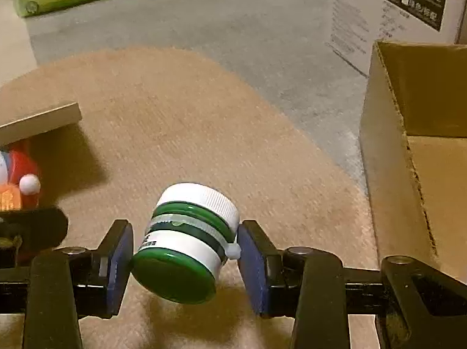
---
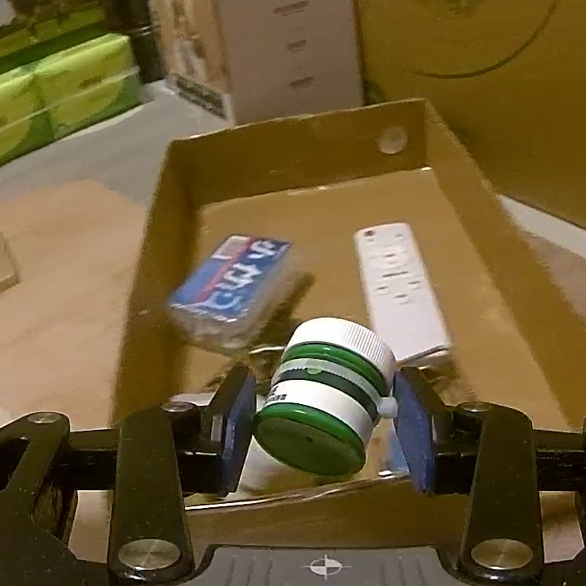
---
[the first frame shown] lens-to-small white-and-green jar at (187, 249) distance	12 cm.
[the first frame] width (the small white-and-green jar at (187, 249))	3 cm.
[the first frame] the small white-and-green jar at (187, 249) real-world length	4 cm.
